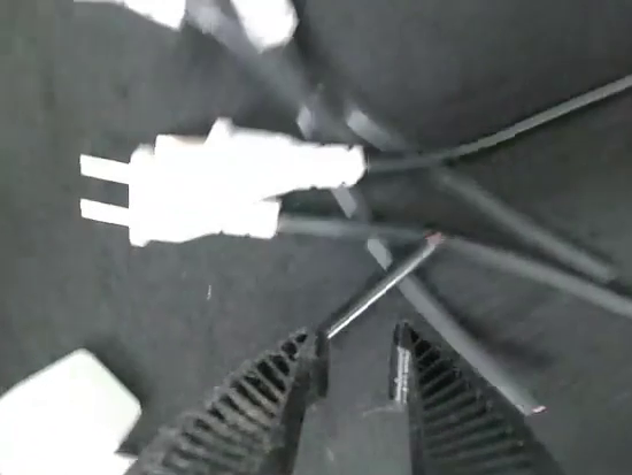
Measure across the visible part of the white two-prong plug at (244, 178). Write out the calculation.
Real size ≈ 6.1 cm
Opposite edges: (129, 186), (365, 171)
Size in pixels = √((365 - 129)² + (186 - 171)²) = 236 px
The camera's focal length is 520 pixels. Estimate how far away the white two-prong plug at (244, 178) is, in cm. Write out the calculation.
Distance from the camera = focal length × real size / size in pixels = 520 × 6.1 / 236 = 13.4 cm
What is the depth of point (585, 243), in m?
0.14
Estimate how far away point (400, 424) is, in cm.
17.6
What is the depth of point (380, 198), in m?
0.14
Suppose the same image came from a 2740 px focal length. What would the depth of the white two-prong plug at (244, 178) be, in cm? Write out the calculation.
Distance from the camera = focal length × real size / size in pixels = 2740 × 6.1 / 236 = 70.8 cm
